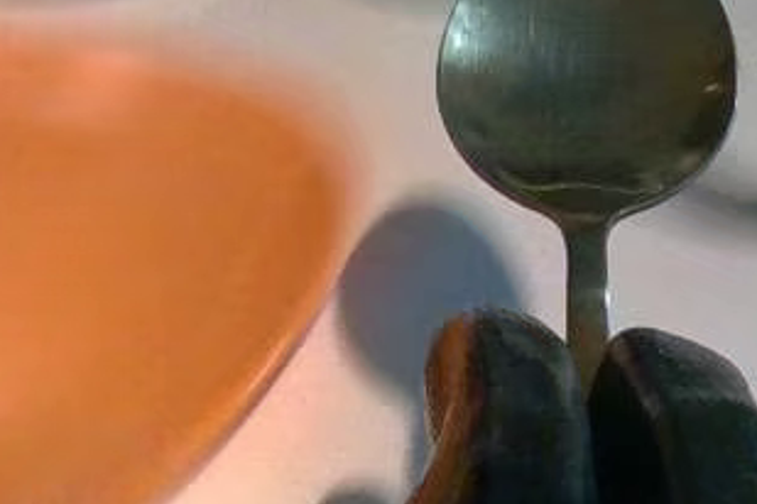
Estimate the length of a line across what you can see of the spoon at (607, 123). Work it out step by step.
True size: about 3.9 cm
Edges: (495, 185), (734, 55)
Size in the image = sqrt((734 - 495)^2 + (185 - 55)^2) = 272 px
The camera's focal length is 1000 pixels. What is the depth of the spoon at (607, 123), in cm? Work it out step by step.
Depth = focal length * true size / size in the image = 1000 * 3.9 / 272 = 14.3 cm
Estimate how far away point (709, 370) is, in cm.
8.4
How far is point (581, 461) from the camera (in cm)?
7.3
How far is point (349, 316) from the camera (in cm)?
21.4
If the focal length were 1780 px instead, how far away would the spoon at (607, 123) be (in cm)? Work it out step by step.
Depth = focal length * true size / size in the image = 1780 * 3.9 / 272 = 25.5 cm
